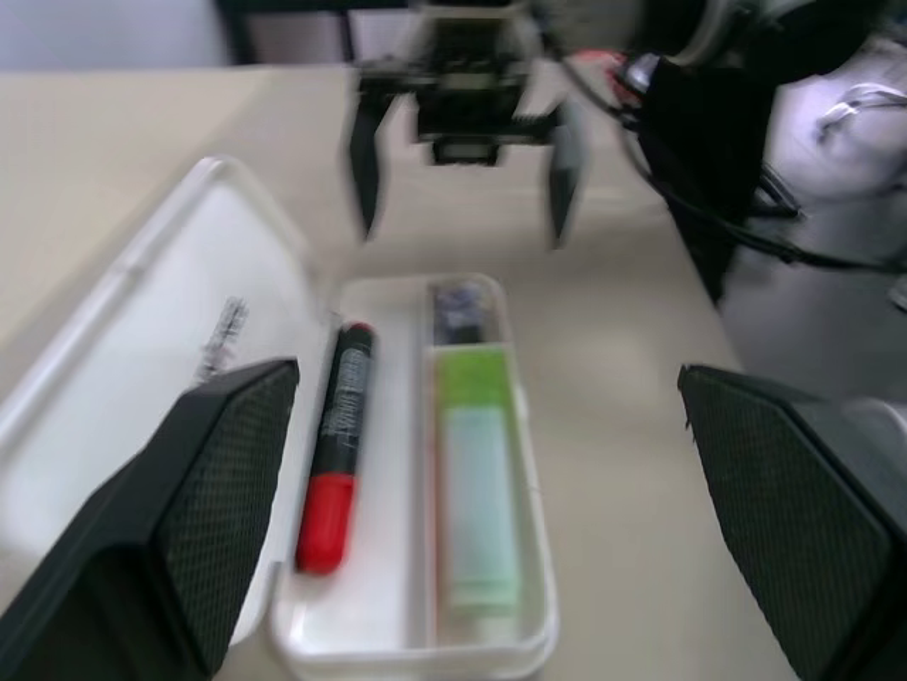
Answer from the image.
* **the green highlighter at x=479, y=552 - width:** 29 mm
